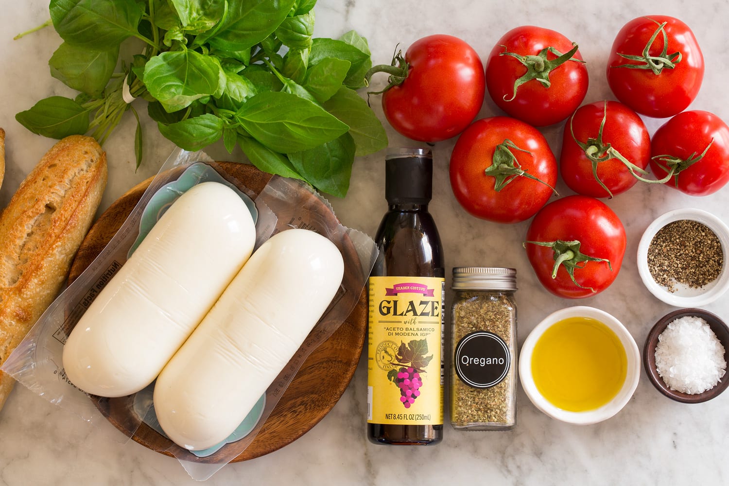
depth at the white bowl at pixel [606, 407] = 19 inches
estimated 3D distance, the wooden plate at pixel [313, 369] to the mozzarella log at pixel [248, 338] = 3 inches
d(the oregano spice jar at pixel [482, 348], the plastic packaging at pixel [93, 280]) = 10 inches
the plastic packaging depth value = 19 inches
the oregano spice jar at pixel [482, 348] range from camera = 19 inches
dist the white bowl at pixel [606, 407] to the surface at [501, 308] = 4 inches
